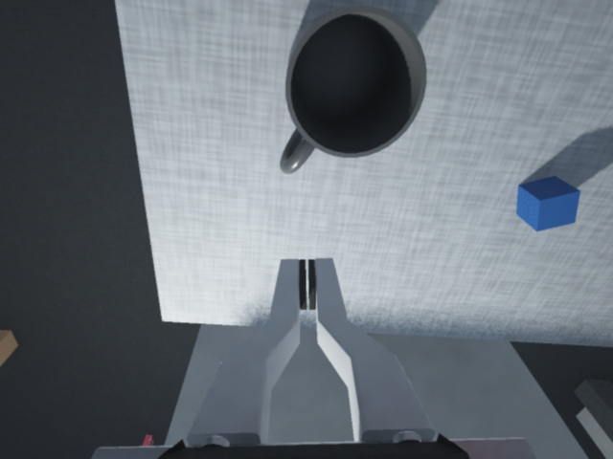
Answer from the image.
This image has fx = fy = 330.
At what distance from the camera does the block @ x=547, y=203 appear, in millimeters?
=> Roughly 293 millimeters.
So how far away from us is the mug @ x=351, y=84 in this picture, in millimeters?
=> The mug @ x=351, y=84 sits about 264 millimeters away.
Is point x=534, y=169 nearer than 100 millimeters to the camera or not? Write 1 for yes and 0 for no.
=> 0
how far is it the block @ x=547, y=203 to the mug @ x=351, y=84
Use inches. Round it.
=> The distance is about 8 inches.
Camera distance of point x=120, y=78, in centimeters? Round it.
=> The camera is 101 centimeters from point x=120, y=78.
